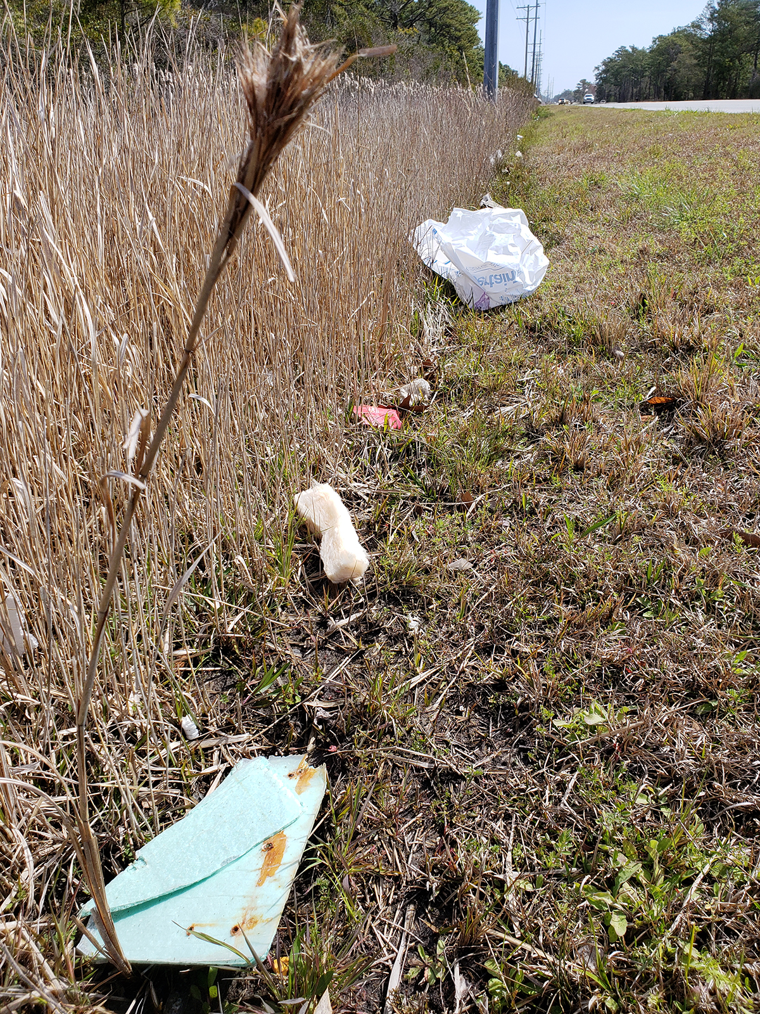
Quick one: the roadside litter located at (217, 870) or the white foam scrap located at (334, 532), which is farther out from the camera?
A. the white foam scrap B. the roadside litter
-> A
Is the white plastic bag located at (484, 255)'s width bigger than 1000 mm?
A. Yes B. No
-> B
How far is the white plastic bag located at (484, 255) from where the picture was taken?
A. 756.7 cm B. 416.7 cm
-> B
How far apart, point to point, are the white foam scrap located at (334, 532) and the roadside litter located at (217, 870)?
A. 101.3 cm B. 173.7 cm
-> A
